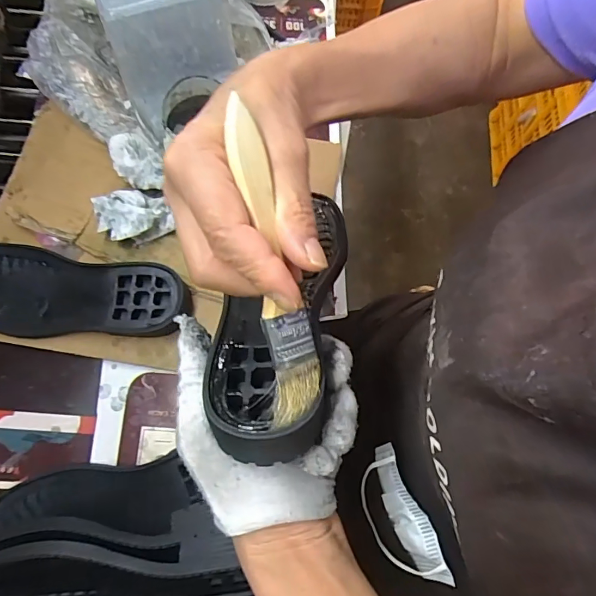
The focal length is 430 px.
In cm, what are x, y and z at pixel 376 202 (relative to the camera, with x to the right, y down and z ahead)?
(24.3, -29.7, 134.0)

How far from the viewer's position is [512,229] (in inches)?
7.43

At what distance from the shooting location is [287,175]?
0.19 metres

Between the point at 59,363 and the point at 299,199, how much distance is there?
0.29 meters

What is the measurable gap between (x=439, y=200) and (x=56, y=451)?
1229 mm

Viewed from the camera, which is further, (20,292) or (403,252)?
(403,252)

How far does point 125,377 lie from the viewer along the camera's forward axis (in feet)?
1.22

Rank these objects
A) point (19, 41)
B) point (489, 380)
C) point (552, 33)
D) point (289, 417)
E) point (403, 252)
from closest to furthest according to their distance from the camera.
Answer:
1. point (489, 380)
2. point (289, 417)
3. point (552, 33)
4. point (19, 41)
5. point (403, 252)

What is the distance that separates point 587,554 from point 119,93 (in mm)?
511

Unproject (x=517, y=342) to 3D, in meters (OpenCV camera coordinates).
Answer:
(0.078, 0.016, 0.154)

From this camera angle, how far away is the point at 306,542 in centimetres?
22.2

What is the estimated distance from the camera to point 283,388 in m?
0.20

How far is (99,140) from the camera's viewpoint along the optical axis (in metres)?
0.43

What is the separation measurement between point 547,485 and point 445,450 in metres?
0.05

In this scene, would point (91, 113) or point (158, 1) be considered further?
point (91, 113)

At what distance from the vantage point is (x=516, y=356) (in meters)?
0.15

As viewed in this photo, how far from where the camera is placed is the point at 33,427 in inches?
14.22

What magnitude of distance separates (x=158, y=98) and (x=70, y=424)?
295 mm

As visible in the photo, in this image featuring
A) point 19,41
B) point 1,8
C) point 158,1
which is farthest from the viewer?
point 19,41

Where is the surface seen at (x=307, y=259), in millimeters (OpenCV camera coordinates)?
(4, -17, 188)

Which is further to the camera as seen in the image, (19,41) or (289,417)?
(19,41)

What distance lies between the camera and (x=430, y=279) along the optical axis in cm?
130.3

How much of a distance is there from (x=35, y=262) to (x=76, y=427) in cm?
15.1
